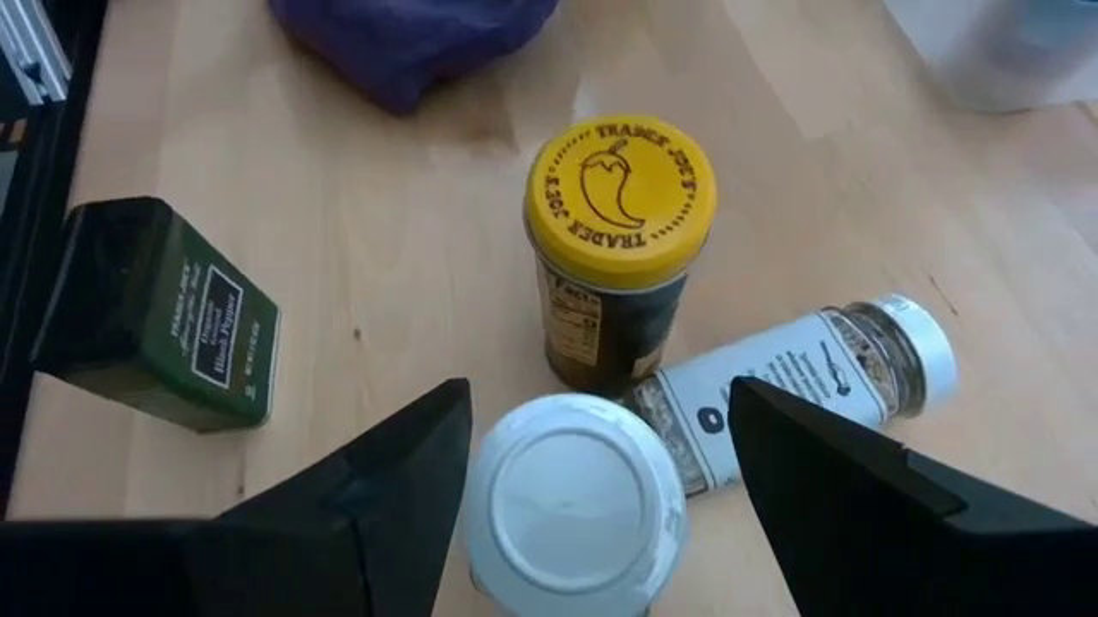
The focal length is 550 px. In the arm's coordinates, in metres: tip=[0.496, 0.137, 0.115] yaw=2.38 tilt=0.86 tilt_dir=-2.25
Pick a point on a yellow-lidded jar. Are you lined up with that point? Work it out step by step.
Yellow-lidded jar: pixel (620, 249)
Spot straight below the gripper: (603, 416)
Gap right in the image: about 0.006 m
Gap up in the image: about 0.039 m
Image right, in the arm's axes = (cos(yaw), sin(yaw)) = (cos(2.38), sin(2.38)) = (-0.724, 0.690)
Image up, in the arm's axes = (-sin(yaw), cos(yaw)) = (-0.690, -0.724)
Move = gap right * image right + gap up * image up = 0.006 * (-0.724, 0.690) + 0.039 * (-0.690, -0.724) = (-0.031, -0.024) m
Target = tip + move = (0.496, 0.137) + (-0.031, -0.024) = (0.465, 0.113) m
Length of the move = sqrt((-0.031)^2 + (-0.024)^2) = 0.039 m
Lined up (within 0.02 m)? 0.039 >= 0.02, so no
